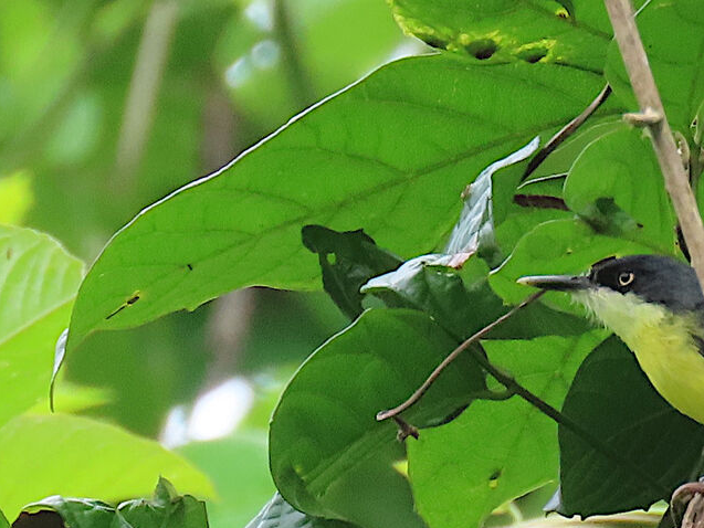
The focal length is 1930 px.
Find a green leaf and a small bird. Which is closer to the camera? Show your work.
Green leaf: pixel (331, 183), depth ≈ 34.2 cm
Small bird: pixel (701, 370), depth ≈ 38.1 cm
Depths: 34.2 < 38.1
Closer: green leaf
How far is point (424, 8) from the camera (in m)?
0.331
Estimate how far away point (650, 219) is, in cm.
31.1
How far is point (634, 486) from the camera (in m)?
0.345
